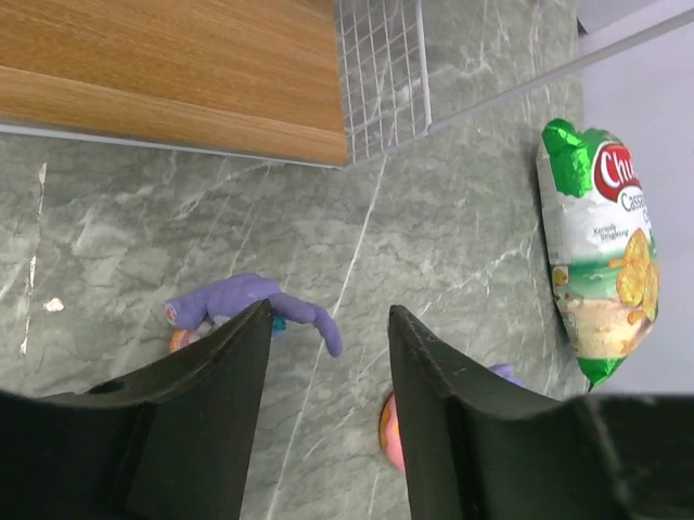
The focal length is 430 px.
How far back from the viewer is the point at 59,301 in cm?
17.9

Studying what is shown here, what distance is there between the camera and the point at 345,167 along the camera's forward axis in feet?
0.923

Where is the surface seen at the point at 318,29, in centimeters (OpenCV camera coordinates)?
(-1.7, -14.9, 26.9)

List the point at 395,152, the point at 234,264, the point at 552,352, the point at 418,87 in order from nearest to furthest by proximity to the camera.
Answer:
1. the point at 234,264
2. the point at 395,152
3. the point at 418,87
4. the point at 552,352

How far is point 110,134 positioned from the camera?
19.1 centimetres

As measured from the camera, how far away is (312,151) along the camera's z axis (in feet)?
0.845

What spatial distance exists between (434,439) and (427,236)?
0.278 meters

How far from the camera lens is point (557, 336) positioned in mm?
468

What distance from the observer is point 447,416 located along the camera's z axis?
0.202 feet

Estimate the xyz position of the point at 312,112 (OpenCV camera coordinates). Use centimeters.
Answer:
(-2.0, -9.2, 26.0)

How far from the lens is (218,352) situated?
97 mm

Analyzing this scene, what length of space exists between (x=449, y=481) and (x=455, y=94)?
384mm

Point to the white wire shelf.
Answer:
[421, 69]

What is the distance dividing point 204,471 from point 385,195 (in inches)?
10.00

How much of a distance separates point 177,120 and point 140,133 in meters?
0.020

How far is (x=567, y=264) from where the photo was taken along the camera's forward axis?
43.7cm

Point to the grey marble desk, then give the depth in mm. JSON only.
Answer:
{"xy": [465, 216], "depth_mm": 377}

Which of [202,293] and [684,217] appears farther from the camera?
[684,217]

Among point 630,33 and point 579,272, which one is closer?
point 579,272
